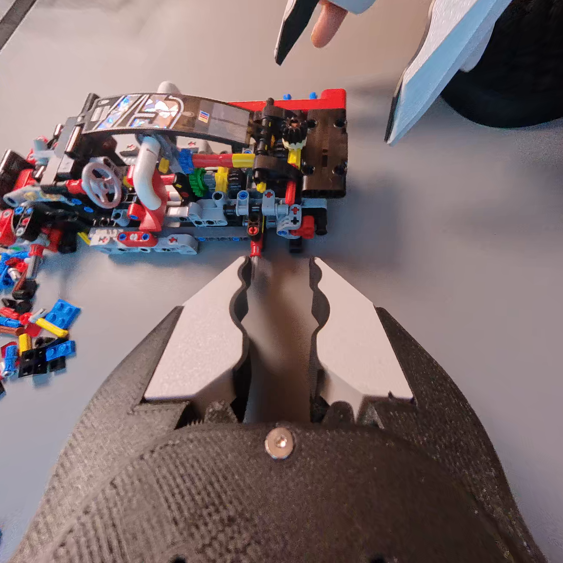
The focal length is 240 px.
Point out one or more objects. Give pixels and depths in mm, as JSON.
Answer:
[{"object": "grey table", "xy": [456, 274], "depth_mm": 147}, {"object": "part-built lego car", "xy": [188, 170], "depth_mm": 133}, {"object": "red-and-grey axle", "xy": [255, 248], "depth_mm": 154}]

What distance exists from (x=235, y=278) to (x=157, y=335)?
0.042 m

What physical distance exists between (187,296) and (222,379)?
105mm

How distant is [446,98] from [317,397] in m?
0.242

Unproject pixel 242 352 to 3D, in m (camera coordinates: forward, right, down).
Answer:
(0.075, -0.012, 0.022)

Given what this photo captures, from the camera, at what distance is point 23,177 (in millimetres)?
162

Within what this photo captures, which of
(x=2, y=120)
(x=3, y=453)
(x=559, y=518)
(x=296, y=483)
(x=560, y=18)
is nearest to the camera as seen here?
(x=296, y=483)

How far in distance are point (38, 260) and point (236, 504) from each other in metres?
0.218

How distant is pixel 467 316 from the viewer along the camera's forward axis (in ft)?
0.456

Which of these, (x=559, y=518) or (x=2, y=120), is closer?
(x=559, y=518)

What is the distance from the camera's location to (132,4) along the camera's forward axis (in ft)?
0.895

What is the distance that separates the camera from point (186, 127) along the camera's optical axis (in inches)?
4.44

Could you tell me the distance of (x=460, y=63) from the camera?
10.4cm

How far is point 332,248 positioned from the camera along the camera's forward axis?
0.160 metres

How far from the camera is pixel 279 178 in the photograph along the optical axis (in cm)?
12.6

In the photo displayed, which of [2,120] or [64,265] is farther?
[2,120]

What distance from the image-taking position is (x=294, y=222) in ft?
0.461

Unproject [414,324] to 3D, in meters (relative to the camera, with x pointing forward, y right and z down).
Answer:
(0.140, 0.079, 0.025)
